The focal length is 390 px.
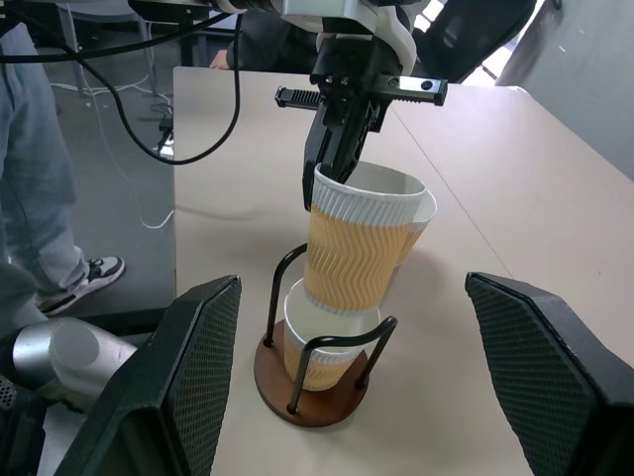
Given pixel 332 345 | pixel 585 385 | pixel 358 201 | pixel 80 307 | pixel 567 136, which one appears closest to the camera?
pixel 585 385

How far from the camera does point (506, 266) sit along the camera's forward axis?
487 mm

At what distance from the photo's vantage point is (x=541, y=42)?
100.2 cm

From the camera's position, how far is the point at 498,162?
0.661 meters

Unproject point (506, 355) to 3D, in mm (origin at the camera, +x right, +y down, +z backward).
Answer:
(42, 25, -84)

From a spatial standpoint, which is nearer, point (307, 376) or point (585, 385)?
point (585, 385)

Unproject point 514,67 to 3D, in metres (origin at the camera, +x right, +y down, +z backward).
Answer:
(0.563, -0.477, -1.070)

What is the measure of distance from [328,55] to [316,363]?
21.1cm

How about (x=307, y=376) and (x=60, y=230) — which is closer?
(x=307, y=376)

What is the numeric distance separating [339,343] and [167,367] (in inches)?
7.70

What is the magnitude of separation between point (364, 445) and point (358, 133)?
0.807 feet

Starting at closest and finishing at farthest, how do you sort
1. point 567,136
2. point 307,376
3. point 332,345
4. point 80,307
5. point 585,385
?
point 585,385, point 332,345, point 307,376, point 567,136, point 80,307

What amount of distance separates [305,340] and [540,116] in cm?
85.4

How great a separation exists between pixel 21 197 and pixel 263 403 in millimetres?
765

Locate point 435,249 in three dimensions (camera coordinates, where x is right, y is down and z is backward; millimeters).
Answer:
(154, 13, -488)

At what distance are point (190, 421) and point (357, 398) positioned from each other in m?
0.297

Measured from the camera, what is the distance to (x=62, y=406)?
17.07 inches

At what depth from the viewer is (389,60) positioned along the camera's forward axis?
23.5 cm

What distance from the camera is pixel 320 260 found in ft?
0.789

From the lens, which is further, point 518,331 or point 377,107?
point 377,107

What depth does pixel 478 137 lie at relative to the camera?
709 millimetres

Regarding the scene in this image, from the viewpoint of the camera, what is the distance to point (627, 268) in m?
0.523

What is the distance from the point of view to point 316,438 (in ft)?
1.028
